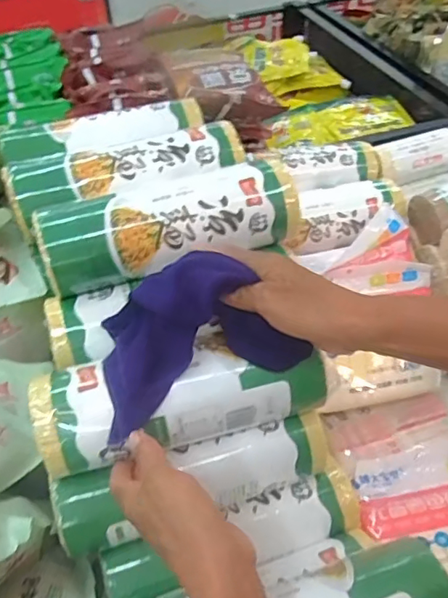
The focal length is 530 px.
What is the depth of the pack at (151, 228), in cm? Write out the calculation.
Endpoints: (40, 258), (296, 194)
Actual span ≈ 24.4 cm
Span in pixels = √((296 - 40)² + (258 - 194)²) = 264 px
Depth = focal length · actual span / span in pixels = 530 · 24.4 / 264 = 49.0 cm
